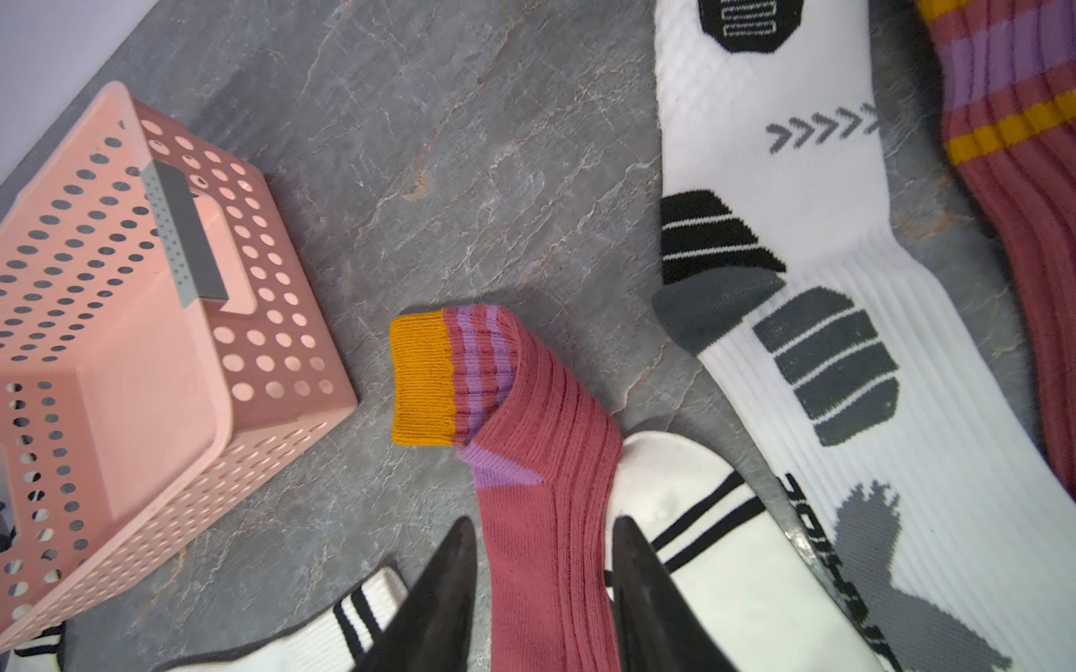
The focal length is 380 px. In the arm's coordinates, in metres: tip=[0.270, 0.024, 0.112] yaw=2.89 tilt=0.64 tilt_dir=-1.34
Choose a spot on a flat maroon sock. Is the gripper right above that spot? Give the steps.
Flat maroon sock: at (541, 443)
Where the gripper would land: (601, 460)
Error right in the picture ≈ -0.026 m
Error up in the picture ≈ 0.007 m
Picture right, in the arm's axes = (cos(yaw), sin(yaw)) = (cos(2.89), sin(2.89)) = (-0.969, 0.249)
Picture up, in the arm's axes = (-sin(yaw), cos(yaw)) = (-0.249, -0.969)
Move = error right × picture right + error up × picture up = -0.026 × (-0.969, 0.249) + 0.007 × (-0.249, -0.969) = (0.023, -0.013) m
New position = tip + move = (0.270, 0.024) + (0.023, -0.013) = (0.293, 0.011) m
Distance to move = √(0.023² + (-0.013)²) = 0.026 m
Lined up (within 0.02 m)? 0.026 ≥ 0.02, so no
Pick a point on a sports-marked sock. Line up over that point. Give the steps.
Sports-marked sock: at (816, 303)
Where the gripper would land: (601, 460)
Error right in the picture ≈ 0.087 m
Error up in the picture ≈ 0.066 m
Picture right, in the arm's axes = (cos(yaw), sin(yaw)) = (cos(2.89), sin(2.89)) = (-0.969, 0.249)
Picture up, in the arm's axes = (-sin(yaw), cos(yaw)) = (-0.249, -0.969)
Move = error right × picture right + error up × picture up = 0.087 × (-0.969, 0.249) + 0.066 × (-0.249, -0.969) = (-0.101, -0.042) m
New position = tip + move = (0.270, 0.024) + (-0.101, -0.042) = (0.169, -0.018) m
Distance to move = √((-0.101)² + (-0.042)²) = 0.109 m
Lined up before moving (within 0.02 m)? 0.109 ≥ 0.02, so no
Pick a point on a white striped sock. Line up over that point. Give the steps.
White striped sock: at (710, 559)
Where the gripper would land: (601, 460)
Error right in the picture ≈ 0.047 m
Error up in the picture ≈ -0.041 m
Picture right, in the arm's axes = (cos(yaw), sin(yaw)) = (cos(2.89), sin(2.89)) = (-0.969, 0.249)
Picture up, in the arm's axes = (-sin(yaw), cos(yaw)) = (-0.249, -0.969)
Move = error right × picture right + error up × picture up = 0.047 × (-0.969, 0.249) + (-0.041) × (-0.249, -0.969) = (-0.035, 0.051) m
New position = tip + move = (0.270, 0.024) + (-0.035, 0.051) = (0.235, 0.075) m
Distance to move = √((-0.035)² + 0.051²) = 0.062 m
Lined up before moving (within 0.02 m)? 0.062 ≥ 0.02, so no
